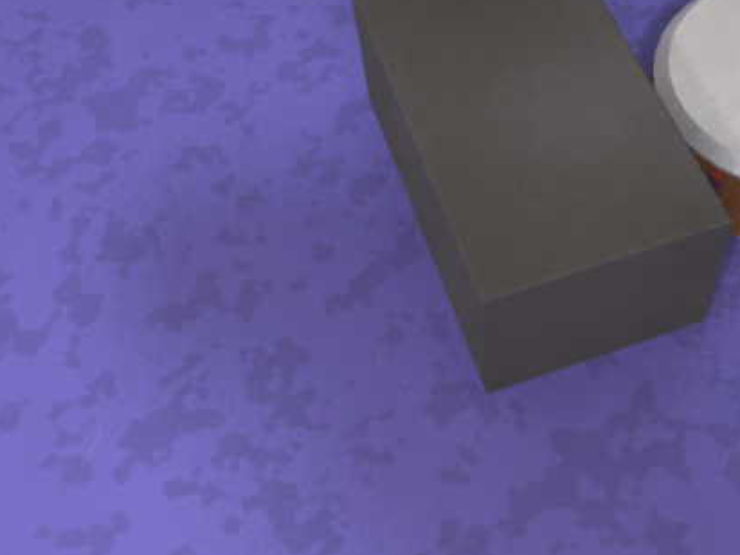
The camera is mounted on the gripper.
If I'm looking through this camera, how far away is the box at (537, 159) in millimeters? The box at (537, 159) sits about 275 mm away.
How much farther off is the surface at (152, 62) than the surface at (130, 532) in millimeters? Around 89 mm deeper.
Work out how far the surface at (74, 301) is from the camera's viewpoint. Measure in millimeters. Roughly 331 mm.
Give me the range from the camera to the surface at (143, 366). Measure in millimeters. The surface at (143, 366) sits about 316 mm away.
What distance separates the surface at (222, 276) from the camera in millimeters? Estimated at 329 mm.
